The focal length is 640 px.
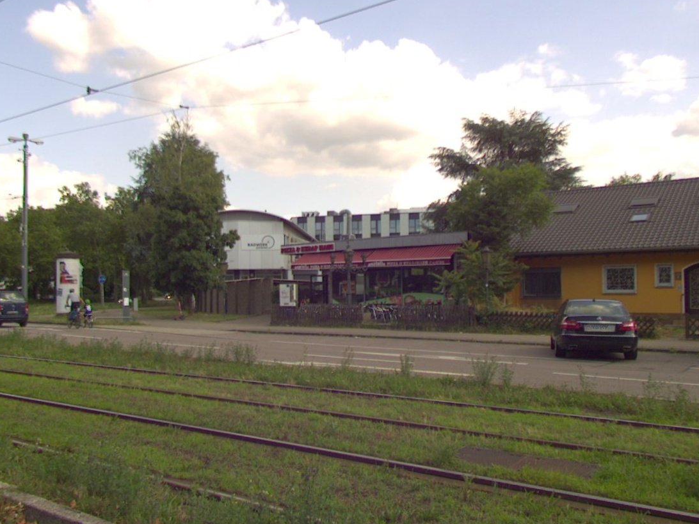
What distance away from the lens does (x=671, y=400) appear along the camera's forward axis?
818cm

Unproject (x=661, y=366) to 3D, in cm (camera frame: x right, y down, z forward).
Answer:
(680, 222, 1418)

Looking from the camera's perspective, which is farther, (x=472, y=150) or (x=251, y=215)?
(x=251, y=215)

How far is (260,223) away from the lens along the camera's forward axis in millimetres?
64257

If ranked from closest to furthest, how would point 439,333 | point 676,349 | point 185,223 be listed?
point 676,349
point 439,333
point 185,223

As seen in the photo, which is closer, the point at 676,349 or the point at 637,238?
the point at 676,349

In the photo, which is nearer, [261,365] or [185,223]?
[261,365]

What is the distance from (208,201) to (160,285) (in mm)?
5882

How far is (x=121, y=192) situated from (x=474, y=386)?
240ft

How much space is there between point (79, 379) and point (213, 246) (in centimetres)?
2762

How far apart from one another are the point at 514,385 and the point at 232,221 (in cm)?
5725

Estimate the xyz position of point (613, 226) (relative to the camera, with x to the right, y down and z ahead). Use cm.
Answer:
(1259, -162, 3111)

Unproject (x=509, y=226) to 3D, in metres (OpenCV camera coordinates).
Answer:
(6.90, -1.46, 27.86)

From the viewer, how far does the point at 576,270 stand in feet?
99.7

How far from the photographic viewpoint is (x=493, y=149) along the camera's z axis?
5686 cm

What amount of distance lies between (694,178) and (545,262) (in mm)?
10935

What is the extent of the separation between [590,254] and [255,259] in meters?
40.1

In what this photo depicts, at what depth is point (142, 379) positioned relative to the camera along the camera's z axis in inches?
452

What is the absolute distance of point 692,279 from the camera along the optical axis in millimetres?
28041

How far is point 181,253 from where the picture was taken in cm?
3758

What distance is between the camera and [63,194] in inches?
2496

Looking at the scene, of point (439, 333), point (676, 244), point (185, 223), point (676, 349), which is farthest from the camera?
point (185, 223)

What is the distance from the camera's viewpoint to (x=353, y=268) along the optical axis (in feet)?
103
